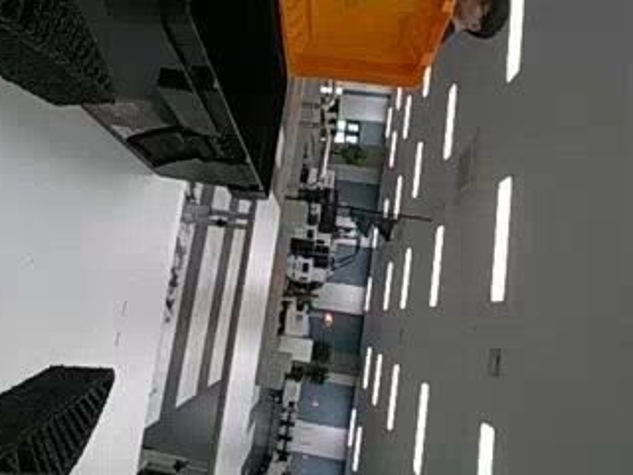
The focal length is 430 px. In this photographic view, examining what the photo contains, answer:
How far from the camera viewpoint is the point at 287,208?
706.7 centimetres

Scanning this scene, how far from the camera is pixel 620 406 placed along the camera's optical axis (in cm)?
257.1

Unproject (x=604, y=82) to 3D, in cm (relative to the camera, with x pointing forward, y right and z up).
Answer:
(325.7, 206.4, 112.3)

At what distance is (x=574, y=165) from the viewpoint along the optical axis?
3481 millimetres

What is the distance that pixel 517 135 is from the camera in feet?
15.260

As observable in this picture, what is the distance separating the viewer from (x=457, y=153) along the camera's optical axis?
6768 mm

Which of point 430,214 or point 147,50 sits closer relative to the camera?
point 147,50

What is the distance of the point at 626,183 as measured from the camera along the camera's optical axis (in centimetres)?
283.9

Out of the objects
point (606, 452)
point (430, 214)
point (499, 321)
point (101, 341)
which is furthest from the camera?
point (430, 214)

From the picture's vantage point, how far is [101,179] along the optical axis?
1.371 ft

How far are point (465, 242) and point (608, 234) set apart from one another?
2894mm

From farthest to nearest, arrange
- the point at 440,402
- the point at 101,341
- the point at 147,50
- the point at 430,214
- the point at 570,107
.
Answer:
the point at 430,214, the point at 440,402, the point at 570,107, the point at 101,341, the point at 147,50

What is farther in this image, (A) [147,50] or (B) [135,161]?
(B) [135,161]

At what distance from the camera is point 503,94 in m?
5.276

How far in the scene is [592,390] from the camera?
9.254 ft

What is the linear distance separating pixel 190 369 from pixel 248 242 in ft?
8.128

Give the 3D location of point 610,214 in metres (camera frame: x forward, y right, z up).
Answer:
(2.945, 1.899, 0.148)

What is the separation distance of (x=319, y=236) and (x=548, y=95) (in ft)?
21.891

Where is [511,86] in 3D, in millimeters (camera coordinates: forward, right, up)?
(5039, 2193, 1720)

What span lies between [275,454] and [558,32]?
10.854m

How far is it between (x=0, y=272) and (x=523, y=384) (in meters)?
4.104

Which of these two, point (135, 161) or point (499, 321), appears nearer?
point (135, 161)

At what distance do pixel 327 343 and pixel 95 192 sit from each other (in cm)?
1217.8
